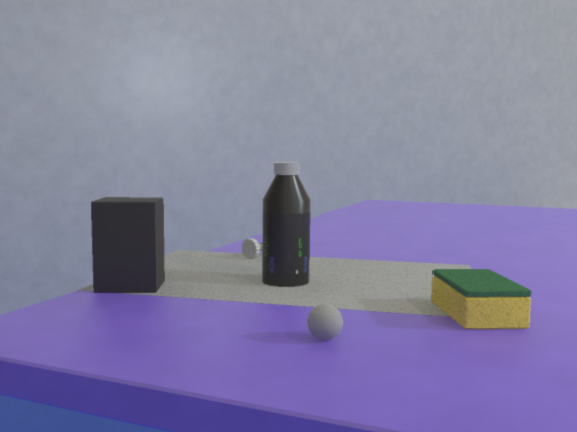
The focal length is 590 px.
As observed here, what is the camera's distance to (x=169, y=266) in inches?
29.94

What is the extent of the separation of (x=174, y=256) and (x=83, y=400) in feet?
1.424

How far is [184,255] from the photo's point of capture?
33.03 inches

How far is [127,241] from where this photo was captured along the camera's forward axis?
61.3 centimetres

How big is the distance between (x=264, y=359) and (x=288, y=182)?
263 millimetres

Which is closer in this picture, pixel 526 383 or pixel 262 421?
pixel 262 421

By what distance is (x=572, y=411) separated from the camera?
1.142 feet

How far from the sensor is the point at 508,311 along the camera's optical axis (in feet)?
1.650

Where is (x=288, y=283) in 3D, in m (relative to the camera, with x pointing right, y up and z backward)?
(0.000, -0.075, -0.653)

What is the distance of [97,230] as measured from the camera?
61.0cm

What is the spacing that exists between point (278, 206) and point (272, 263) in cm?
6.4

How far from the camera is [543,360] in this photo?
17.03 inches

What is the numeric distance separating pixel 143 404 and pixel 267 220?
0.997ft

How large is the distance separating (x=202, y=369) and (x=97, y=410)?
0.074 metres

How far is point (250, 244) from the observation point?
0.812m

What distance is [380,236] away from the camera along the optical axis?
1.044m

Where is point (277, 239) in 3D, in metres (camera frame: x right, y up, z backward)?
(-0.013, -0.026, -0.649)

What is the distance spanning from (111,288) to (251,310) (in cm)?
16.2

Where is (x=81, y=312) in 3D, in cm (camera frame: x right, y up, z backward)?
(-19.3, -9.0, -54.7)
